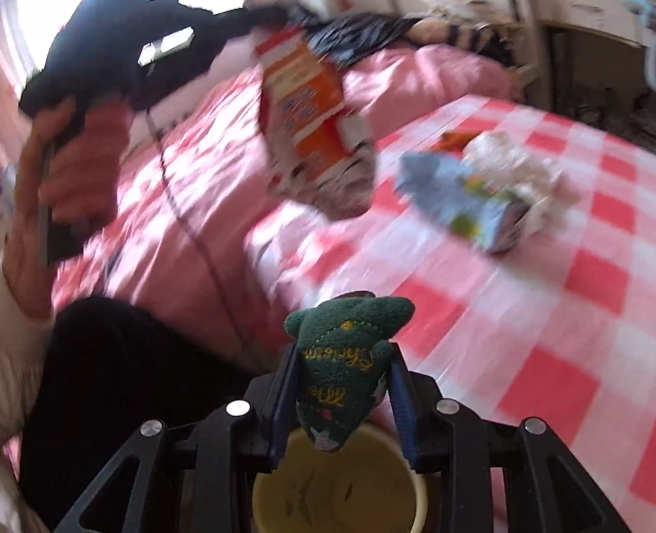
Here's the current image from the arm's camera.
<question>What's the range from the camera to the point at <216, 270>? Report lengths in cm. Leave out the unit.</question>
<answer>35.4</answer>
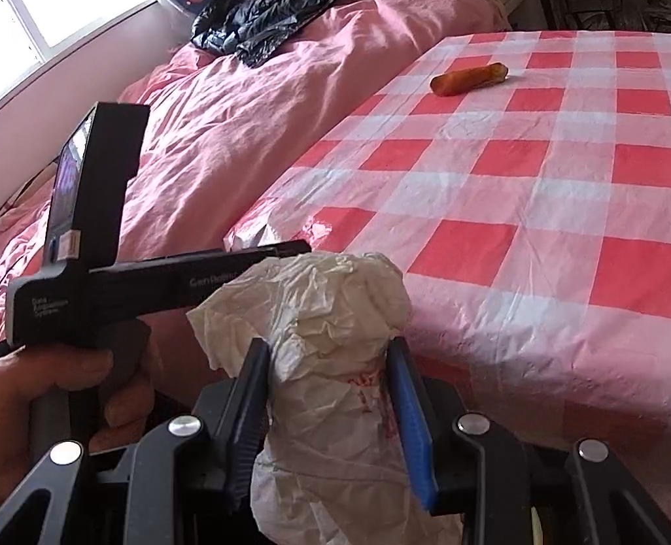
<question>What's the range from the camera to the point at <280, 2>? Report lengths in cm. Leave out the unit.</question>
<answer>84.3</answer>
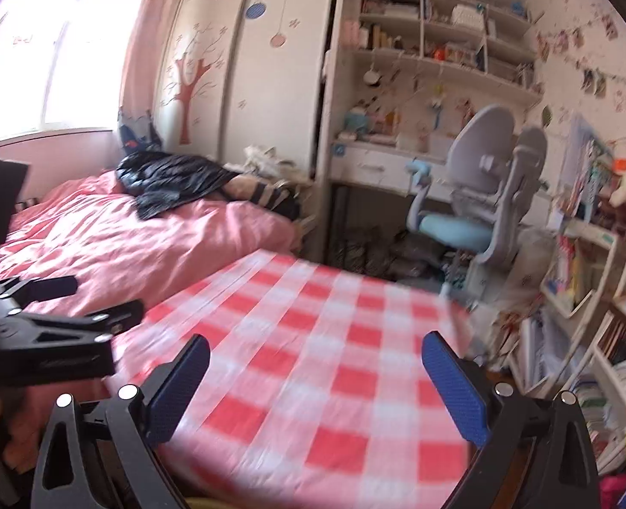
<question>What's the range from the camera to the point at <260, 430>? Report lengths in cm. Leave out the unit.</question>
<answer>22.4</answer>
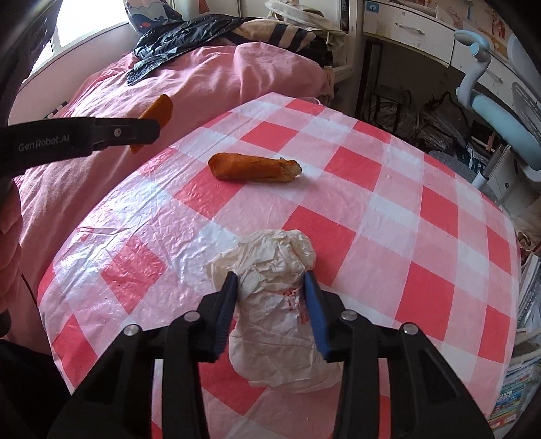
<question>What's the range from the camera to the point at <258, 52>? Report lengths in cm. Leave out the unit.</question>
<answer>36.3</answer>
